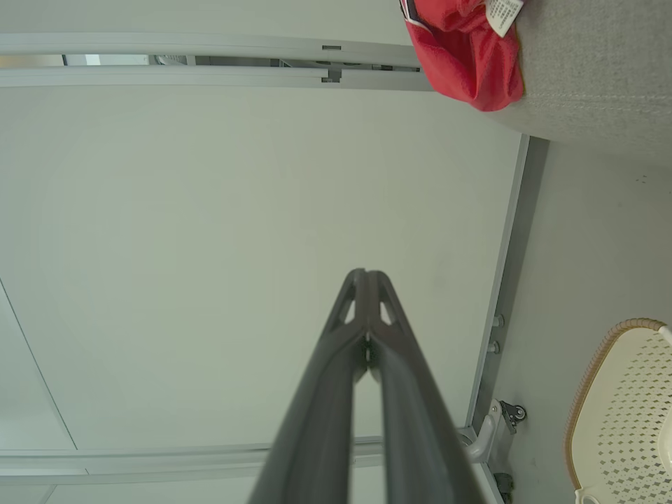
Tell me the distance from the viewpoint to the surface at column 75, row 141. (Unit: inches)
approximately 26.9 in
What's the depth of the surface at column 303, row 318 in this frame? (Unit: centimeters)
approximately 85.3 cm
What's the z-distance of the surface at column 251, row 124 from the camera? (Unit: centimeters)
approximately 68.3 cm
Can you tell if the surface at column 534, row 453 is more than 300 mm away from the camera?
yes
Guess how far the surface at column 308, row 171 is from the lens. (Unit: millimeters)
approximately 720 mm
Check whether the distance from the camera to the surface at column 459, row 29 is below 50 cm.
yes
